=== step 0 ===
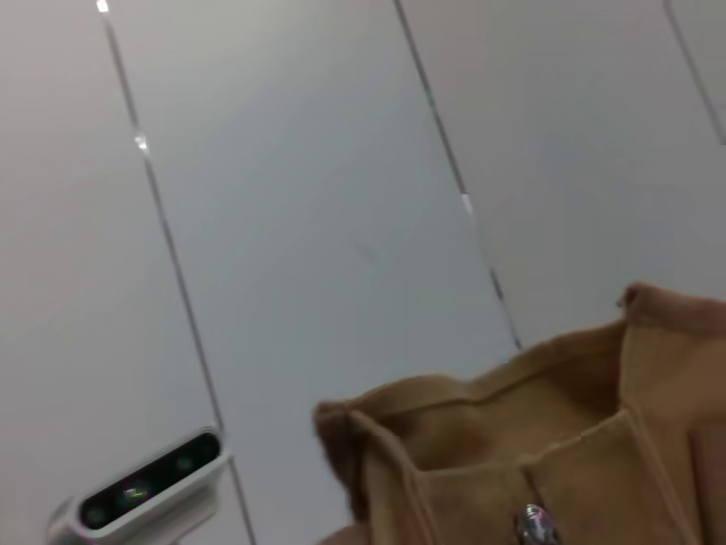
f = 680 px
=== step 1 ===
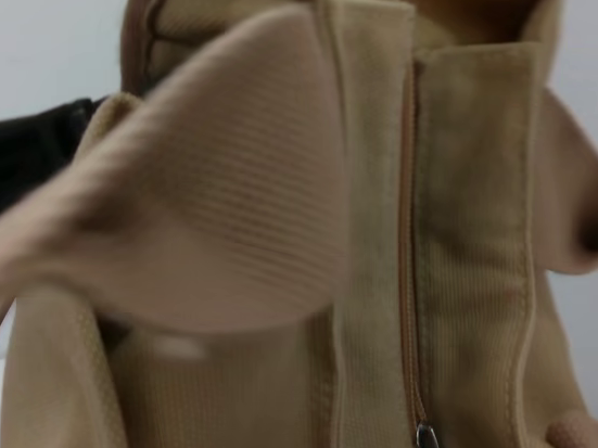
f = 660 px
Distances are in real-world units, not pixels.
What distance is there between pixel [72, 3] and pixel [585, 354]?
622 millimeters
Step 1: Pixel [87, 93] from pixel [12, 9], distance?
111 millimeters
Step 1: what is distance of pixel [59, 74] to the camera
727 millimeters
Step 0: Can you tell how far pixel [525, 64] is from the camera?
782 millimeters
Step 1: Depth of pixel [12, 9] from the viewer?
695 millimeters
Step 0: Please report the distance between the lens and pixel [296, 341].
834 millimeters
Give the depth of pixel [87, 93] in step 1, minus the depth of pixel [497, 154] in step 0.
-120 millimeters
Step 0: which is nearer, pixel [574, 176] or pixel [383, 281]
pixel [574, 176]
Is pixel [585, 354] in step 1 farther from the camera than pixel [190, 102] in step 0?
no
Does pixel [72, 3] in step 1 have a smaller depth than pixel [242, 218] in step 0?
yes
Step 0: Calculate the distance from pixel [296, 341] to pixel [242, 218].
165 millimeters
